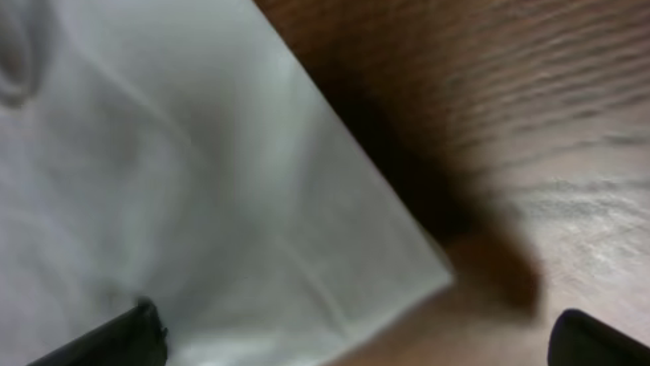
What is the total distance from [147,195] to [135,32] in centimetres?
3.3

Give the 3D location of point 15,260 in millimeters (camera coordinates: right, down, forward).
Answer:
(-68, 17, 99)

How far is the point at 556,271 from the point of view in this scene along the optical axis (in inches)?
3.79

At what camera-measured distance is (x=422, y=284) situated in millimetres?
98

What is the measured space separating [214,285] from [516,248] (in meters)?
0.069

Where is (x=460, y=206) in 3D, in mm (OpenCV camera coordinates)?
(30, 5, 92)

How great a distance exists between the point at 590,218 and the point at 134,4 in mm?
103

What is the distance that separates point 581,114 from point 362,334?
0.227 feet

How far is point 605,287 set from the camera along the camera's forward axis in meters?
0.098

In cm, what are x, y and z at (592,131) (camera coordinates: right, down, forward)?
(5.6, -1.1, 8.5)

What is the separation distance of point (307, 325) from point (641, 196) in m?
0.081

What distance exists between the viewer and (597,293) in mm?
98

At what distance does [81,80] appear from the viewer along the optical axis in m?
0.086

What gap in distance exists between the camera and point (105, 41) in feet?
0.273

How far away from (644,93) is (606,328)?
0.156ft

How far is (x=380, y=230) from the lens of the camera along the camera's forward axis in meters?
0.094

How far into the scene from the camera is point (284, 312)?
4.00 inches

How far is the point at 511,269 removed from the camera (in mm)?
96
